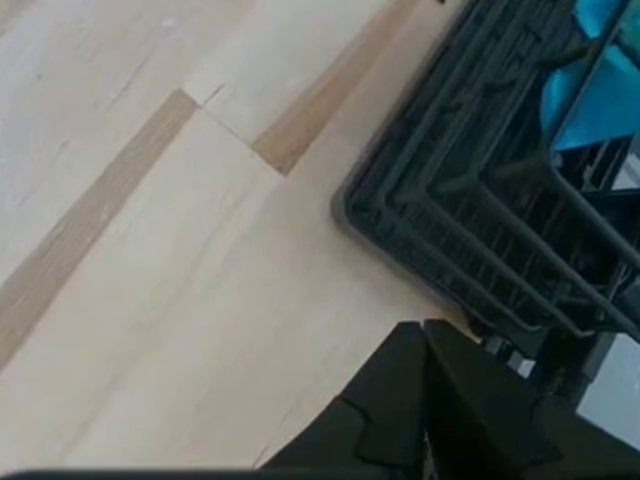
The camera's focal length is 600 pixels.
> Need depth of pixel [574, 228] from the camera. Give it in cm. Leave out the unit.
21.4
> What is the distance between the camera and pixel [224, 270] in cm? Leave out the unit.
18.9
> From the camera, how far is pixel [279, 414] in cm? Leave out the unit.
19.2
